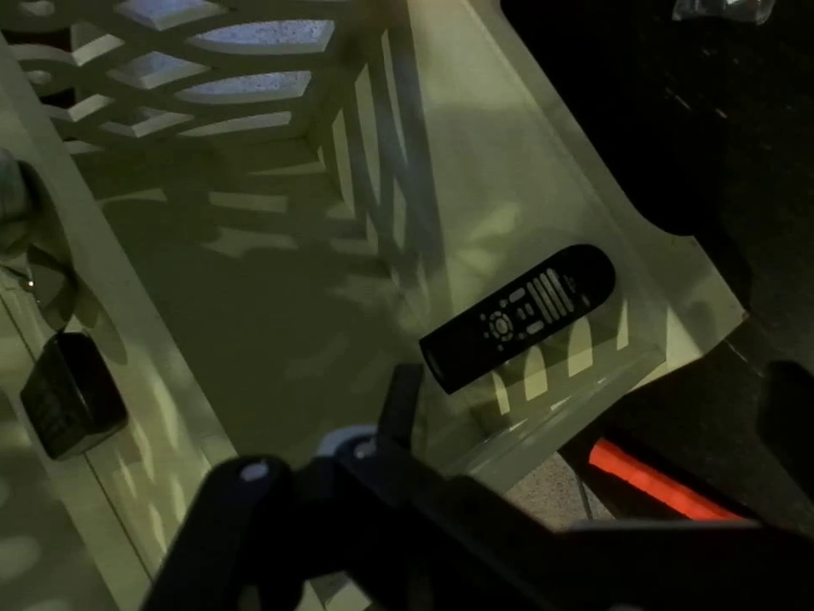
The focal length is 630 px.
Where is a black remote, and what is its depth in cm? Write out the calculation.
Pixel: (516, 317)
Endpoints: (502, 286), (537, 342)
Span in pixels = √((537 − 502)² + (342 − 286)²) = 66 px
Physical span ≈ 5.4 cm
Distance = focal length × physical span ÷ span in pixels = 630 × 5.4 ÷ 66 = 51.5 cm
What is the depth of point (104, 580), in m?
0.404
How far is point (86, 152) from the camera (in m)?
0.524
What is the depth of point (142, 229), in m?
0.535
